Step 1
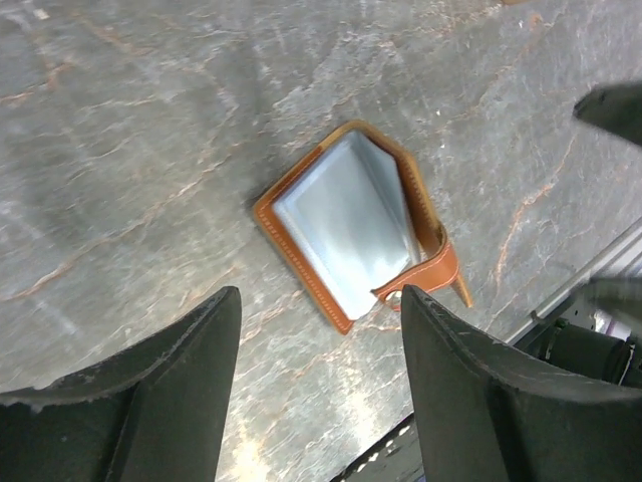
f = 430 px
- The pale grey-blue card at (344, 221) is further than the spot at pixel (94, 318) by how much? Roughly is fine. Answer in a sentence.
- The pale grey-blue card at (344, 221) is 3 inches farther back.
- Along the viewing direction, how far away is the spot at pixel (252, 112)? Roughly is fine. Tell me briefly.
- 9 inches from the camera.
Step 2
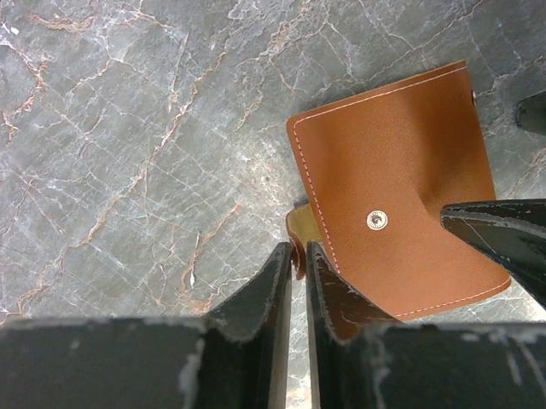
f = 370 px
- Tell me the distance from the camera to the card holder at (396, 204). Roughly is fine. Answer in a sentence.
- That's 6 inches.
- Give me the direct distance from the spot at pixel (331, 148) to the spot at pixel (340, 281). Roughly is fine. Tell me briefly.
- Close to 3 inches.
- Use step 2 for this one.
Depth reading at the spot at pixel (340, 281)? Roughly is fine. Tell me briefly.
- Approximately 4 inches.
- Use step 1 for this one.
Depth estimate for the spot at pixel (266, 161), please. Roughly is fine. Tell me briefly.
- Close to 9 inches.
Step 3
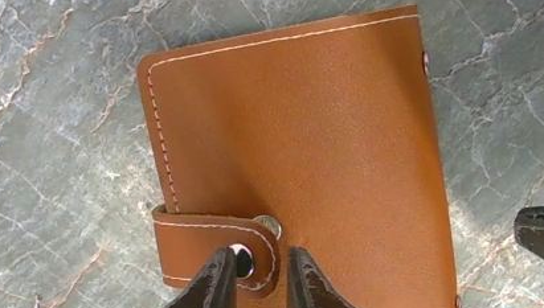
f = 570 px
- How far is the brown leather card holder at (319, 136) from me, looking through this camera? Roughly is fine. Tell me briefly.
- Roughly 6 inches from the viewpoint.
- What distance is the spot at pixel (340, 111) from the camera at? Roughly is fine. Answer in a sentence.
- It's 6 inches away.
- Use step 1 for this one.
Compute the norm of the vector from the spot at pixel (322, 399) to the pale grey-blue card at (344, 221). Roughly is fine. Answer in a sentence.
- The distance is about 5 inches.
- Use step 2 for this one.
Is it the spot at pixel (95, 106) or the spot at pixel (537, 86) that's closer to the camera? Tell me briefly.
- the spot at pixel (537, 86)
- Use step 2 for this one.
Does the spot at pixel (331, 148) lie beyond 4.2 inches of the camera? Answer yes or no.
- yes
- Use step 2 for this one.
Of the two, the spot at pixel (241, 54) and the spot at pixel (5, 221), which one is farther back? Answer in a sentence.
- The spot at pixel (5, 221) is deeper.
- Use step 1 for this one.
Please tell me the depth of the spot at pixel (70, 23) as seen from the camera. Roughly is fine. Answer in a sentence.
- The spot at pixel (70, 23) sits about 7 inches away.
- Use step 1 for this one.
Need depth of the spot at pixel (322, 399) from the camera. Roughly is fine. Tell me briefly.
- 11 inches or so.
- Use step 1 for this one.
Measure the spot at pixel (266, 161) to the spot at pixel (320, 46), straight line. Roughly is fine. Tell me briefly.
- Looks like 3 inches.
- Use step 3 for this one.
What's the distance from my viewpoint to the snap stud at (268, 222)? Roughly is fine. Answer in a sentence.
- The snap stud at (268, 222) sits about 6 inches away.
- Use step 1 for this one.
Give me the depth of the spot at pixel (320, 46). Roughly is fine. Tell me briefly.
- Around 9 inches.
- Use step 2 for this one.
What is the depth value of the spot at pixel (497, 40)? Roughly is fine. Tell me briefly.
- 6 inches.
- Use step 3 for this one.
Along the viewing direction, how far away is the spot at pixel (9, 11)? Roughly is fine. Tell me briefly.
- Maybe 7 inches.
